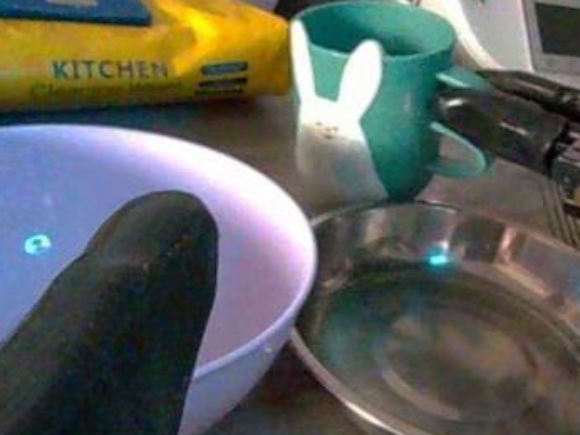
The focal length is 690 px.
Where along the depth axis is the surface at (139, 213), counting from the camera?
9.3 cm
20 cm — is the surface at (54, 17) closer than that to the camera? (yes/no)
No
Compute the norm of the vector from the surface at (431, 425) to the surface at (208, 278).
15.8 cm
